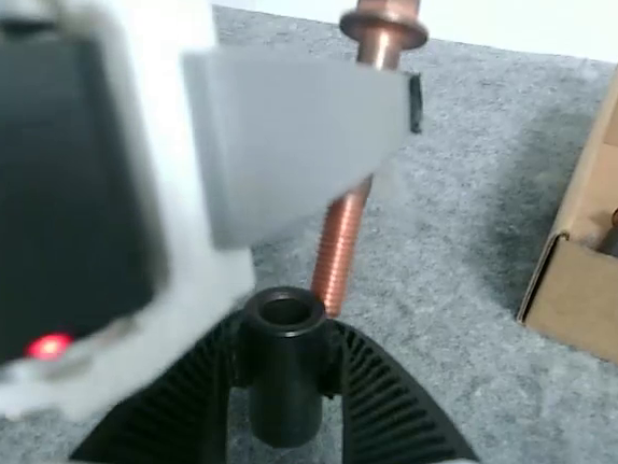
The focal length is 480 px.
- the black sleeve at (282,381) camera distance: 11.0 centimetres.
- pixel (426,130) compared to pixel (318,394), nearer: Pixel (318,394).
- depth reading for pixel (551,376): 17.8 centimetres.
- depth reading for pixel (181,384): 9.5 centimetres.
